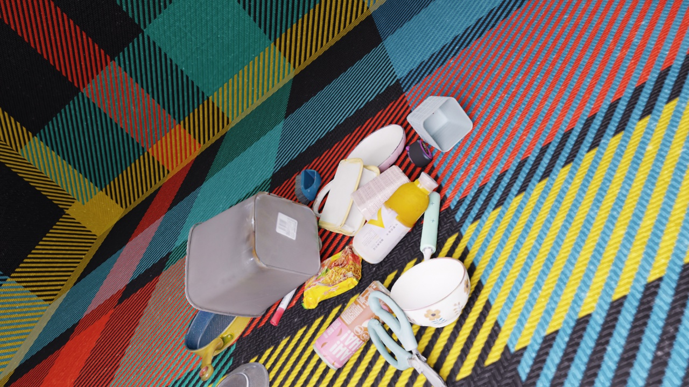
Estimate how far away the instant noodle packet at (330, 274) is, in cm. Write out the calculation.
Opposite edges: (303, 297), (361, 259)
True size ≈ 13.4 cm
Size in pixels = √((361 - 303)² + (297 - 259)²) = 69 px
Focal length ≈ 490 px
Depth = focal length · true size / size in pixels = 490 · 13.4 / 69 = 95.2 cm
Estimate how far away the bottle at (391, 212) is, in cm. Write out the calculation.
Opposite edges: (431, 177), (360, 256)
True size ≈ 19.4 cm
Size in pixels = √((431 - 360)² + (256 - 177)²) = 106 px
Depth = focal length · true size / size in pixels = 490 · 19.4 / 106 = 89.7 cm
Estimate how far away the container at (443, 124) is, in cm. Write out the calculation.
Opposite edges: (423, 101), (459, 141)
True size ≈ 11.8 cm
Size in pixels = √((459 - 423)² + (141 - 101)²) = 54 px
Depth = focal length · true size / size in pixels = 490 · 11.8 / 54 = 107.1 cm
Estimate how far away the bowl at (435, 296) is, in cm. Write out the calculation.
Opposite edges: (390, 293), (470, 293)
True size ≈ 11.3 cm
Size in pixels = 470 - 390 = 80 px
Depth = focal length · true size / size in pixels = 490 · 11.3 / 80 = 69.2 cm
